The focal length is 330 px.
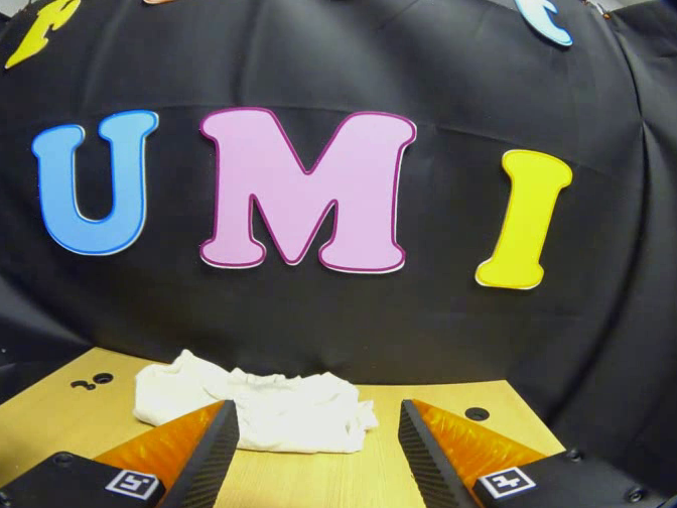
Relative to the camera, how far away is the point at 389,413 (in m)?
0.595

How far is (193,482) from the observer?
6.9cm

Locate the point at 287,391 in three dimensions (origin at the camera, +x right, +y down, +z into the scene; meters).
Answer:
(-0.103, 0.333, 0.629)

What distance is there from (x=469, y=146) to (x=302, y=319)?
1.600 ft

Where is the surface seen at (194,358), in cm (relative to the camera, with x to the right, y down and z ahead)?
(-32.1, 26.8, 64.5)

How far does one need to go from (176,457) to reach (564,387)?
909 millimetres

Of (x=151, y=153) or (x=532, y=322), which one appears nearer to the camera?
(x=151, y=153)

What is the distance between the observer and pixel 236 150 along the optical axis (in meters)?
0.488

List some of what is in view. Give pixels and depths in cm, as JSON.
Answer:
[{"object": "black cloth wall", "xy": [305, 337], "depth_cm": 62.8}]

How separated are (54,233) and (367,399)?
80.7 cm

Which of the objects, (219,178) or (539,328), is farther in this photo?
(539,328)

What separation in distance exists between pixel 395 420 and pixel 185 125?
2.455 ft

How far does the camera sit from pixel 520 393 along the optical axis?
2.259 ft

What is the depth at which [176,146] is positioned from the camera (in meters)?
0.485

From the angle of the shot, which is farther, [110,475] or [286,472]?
[286,472]

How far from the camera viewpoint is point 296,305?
59.9cm

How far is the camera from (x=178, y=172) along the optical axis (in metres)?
0.498

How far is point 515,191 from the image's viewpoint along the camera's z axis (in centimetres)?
55.9
